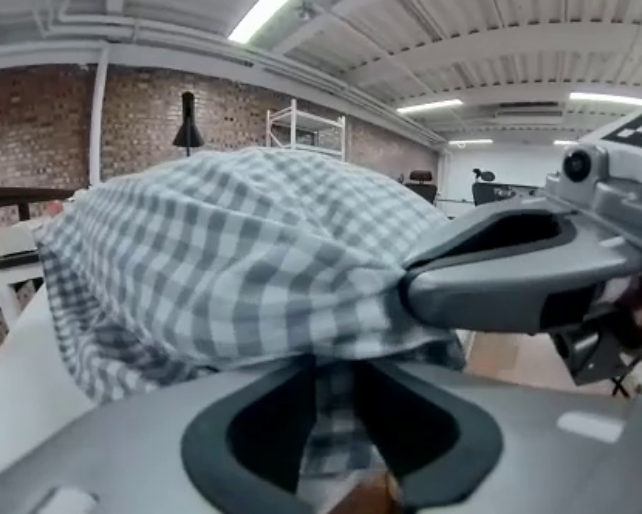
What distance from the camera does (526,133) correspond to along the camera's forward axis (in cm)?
373.6

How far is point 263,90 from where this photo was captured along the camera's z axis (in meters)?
2.786

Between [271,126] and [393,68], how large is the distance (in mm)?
1981

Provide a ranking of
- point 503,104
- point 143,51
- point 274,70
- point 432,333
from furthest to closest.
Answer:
point 503,104
point 274,70
point 143,51
point 432,333

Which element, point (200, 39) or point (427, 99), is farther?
point (427, 99)

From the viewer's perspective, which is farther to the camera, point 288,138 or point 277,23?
point 288,138

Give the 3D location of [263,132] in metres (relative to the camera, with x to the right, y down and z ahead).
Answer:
(-0.814, -1.732, 2.966)

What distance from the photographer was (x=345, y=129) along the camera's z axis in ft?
12.772

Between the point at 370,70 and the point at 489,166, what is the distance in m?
3.671

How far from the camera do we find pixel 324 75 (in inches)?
110.07

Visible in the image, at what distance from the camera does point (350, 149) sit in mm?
4064

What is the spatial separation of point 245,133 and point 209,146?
52.1cm

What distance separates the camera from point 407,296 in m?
0.089

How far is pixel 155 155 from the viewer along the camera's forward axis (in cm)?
217.8

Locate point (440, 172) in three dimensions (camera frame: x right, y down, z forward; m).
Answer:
(3.103, -2.175, 5.430)

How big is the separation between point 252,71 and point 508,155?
216.05 inches

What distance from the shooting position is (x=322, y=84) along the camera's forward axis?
3095mm

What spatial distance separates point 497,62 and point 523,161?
278.7cm

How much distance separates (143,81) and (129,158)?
89.3cm

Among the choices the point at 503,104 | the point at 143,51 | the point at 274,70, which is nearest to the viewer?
the point at 143,51

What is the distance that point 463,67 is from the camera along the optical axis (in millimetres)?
2561

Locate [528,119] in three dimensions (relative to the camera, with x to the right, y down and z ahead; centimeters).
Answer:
(410.4, -265.3, 320.1)

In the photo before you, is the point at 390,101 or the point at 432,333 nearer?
the point at 432,333
